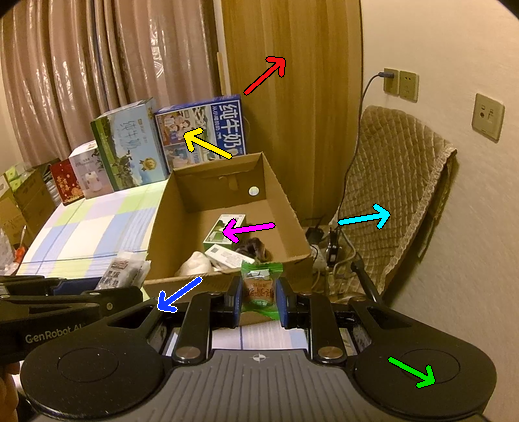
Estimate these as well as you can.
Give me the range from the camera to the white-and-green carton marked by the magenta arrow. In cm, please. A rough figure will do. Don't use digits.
Forty-seven centimetres.

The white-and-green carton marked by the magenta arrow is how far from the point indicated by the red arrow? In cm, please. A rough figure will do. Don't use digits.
Sixty-four centimetres.

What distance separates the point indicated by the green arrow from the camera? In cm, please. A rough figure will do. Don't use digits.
Four centimetres.

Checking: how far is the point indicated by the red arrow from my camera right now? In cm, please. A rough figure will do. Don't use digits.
Sixty-nine centimetres.

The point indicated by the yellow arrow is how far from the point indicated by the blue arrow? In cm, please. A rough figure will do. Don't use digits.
Seventy-four centimetres.

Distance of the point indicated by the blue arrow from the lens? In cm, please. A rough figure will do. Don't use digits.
Eight centimetres.

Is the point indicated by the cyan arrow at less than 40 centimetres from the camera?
No.

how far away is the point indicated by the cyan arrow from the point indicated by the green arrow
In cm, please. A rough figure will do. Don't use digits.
Seventy-six centimetres.

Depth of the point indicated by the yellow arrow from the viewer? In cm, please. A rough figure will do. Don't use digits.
Seventy-two centimetres.

